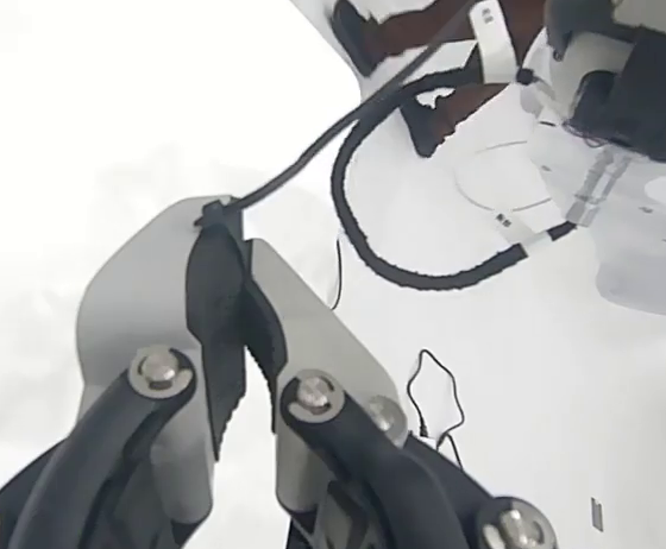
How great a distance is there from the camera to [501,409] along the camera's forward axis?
2.303 metres

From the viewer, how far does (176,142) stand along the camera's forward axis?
406 mm

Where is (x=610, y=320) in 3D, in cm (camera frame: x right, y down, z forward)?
(152.4, 24.9, 342.4)

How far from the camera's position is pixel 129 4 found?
399 mm

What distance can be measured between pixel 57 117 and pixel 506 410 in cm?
225.1

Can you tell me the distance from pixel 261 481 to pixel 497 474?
1.965m

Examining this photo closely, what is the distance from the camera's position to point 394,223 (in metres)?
2.093

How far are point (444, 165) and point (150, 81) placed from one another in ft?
7.198

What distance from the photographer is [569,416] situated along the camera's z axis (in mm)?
2745

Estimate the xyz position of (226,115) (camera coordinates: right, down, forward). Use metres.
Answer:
(-0.086, -0.131, 0.455)

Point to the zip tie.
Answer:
(299, 164)

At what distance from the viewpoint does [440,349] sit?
6.855 feet

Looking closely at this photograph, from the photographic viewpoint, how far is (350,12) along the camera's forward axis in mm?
2151

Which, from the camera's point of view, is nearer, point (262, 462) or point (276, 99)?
point (262, 462)

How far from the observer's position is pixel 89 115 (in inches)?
13.83

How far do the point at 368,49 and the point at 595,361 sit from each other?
198.6 centimetres

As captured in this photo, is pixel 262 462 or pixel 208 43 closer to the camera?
pixel 262 462

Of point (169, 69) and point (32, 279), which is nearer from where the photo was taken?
point (32, 279)
